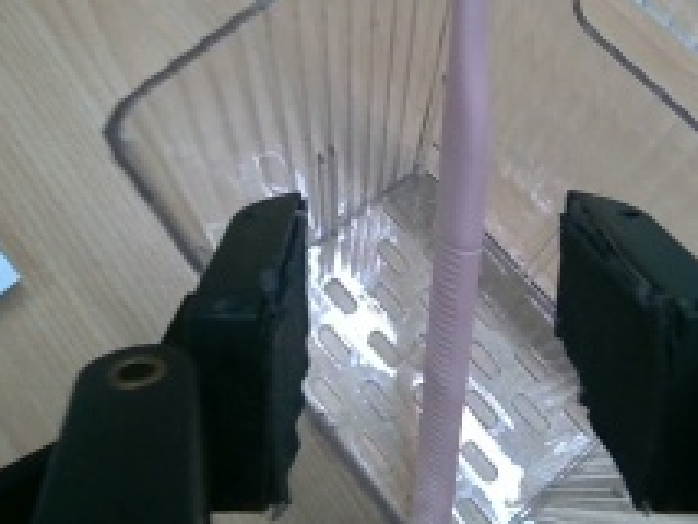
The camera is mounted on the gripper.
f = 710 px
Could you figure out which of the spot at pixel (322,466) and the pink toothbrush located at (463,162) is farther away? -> The spot at pixel (322,466).
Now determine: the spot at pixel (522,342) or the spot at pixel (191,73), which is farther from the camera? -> The spot at pixel (522,342).
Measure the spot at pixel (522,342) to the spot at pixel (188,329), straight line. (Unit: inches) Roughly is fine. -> Roughly 6 inches.
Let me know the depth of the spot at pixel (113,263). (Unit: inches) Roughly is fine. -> Roughly 9 inches.
